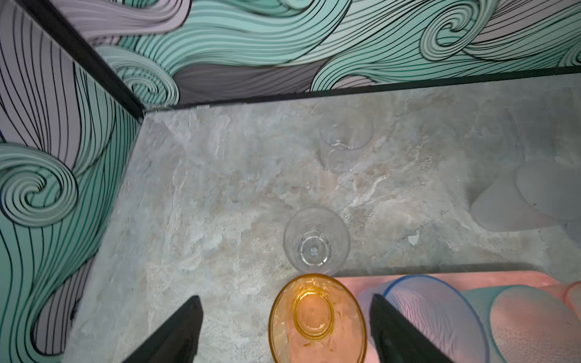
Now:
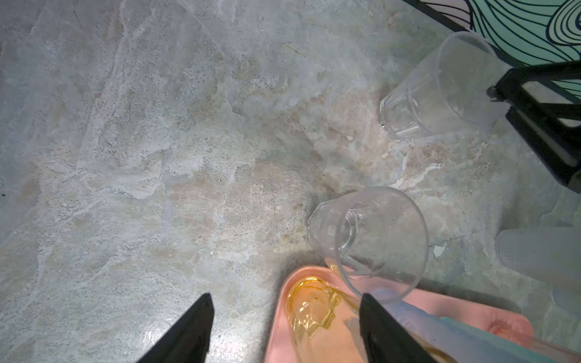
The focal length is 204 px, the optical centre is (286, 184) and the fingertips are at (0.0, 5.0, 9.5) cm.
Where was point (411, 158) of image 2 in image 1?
[358, 181]
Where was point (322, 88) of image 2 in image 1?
[281, 167]
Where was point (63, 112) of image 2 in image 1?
[153, 238]
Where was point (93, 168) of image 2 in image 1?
[168, 261]
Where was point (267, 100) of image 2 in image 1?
[250, 188]
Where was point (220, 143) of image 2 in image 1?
[229, 223]
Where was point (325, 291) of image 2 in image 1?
[320, 298]
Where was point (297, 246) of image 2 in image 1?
[291, 271]
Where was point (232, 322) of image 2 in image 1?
[259, 339]
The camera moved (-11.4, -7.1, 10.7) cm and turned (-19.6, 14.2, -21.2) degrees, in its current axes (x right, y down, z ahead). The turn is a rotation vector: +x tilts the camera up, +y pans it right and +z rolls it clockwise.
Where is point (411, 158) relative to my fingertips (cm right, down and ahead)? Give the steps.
Same point in image 1: (358, 181)
Lens distortion: small
Without the rotation = (358, 181) rotated by (19.6, -14.2, 21.2) degrees = (316, 129)
Disparity in x = 316 − 411 = -95 px
Pixels from centre = 316 − 286 = 30 px
Depth = (focal length × move right − pixels from centre × move ahead) / disparity = (204 × (-11.4) − 30 × 10.7) / (-95) = (-2325.6 − 321) / (-95) = -2646.6 / (-95) = 27.9 cm
Right of the camera ≈ 17.1 cm
Down from the camera ≈ -3.4 cm
From the fingertips = (right, down, depth) − fingertips = (17.1, -3.4, 27.9) − (0.0, 5.0, 9.5) = (17.1, -8.4, 18.4) cm
Between the fingers? no
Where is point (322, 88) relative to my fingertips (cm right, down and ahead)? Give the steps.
Same point in image 1: (281, 167)
Lens distortion: small
Without the rotation = (281, 167) rotated by (19.6, -14.2, 21.2) degrees = (248, 80)
Disparity in x = 248 − 322 = -74 px
Pixels from centre = 248 − 286 = -38 px
Depth = (focal length × move right − pixels from centre × move ahead) / disparity = (204 × (-11.4) − (-38) × 10.7) / (-74) = (-2325.6 − (-406.6)) / (-74) = -1919 / (-74) = 25.9 cm
Right of the camera ≈ 4.5 cm
Down from the camera ≈ -11.5 cm
From the fingertips = (right, down, depth) − fingertips = (4.5, -11.5, 25.9) − (0.0, 5.0, 9.5) = (4.5, -16.5, 16.4) cm
Between the fingers? no
